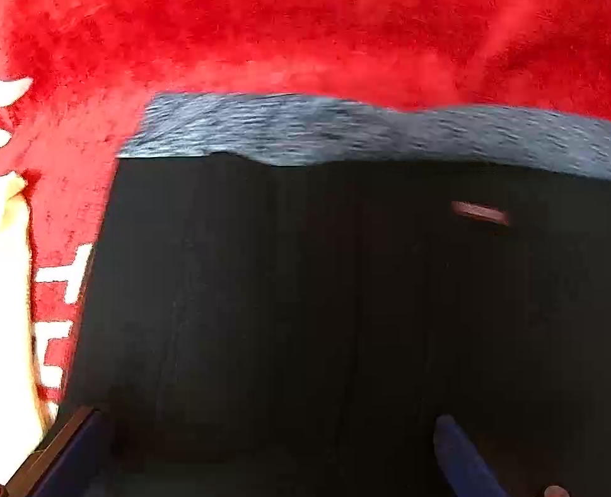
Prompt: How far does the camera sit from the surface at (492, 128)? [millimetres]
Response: 143

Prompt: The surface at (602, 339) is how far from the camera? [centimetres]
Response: 11.5

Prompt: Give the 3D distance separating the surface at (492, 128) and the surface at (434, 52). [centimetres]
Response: 8.7

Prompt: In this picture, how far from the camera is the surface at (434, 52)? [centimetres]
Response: 20.0

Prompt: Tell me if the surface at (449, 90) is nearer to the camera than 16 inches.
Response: Yes

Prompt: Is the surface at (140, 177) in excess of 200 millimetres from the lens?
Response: No

